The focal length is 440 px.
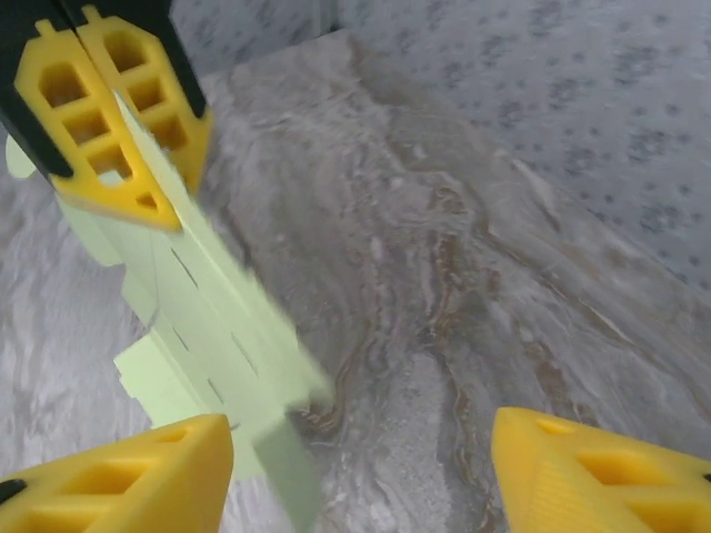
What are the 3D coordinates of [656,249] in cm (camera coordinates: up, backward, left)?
(2.1, -51.9, -36.1)

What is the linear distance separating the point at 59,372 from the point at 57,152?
1.266 feet

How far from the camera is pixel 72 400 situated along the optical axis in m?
0.401

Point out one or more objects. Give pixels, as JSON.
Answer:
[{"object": "card", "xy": [189, 321]}]

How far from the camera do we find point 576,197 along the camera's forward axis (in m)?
0.577

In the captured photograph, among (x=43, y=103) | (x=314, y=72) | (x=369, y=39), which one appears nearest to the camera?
(x=43, y=103)

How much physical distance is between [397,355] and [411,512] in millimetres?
138

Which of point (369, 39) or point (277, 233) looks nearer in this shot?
point (277, 233)

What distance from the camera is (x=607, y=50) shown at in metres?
0.459

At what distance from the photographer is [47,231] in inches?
20.14

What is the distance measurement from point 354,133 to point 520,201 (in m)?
0.248

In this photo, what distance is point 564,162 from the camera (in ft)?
1.859

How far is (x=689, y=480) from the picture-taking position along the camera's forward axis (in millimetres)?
61

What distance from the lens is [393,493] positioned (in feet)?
1.190

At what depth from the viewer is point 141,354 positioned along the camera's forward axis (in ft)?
1.100

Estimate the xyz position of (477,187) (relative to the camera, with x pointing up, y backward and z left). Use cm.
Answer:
(10.5, -56.9, -15.8)

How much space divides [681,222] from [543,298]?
0.179 metres

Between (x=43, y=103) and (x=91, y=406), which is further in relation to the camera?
(x=91, y=406)
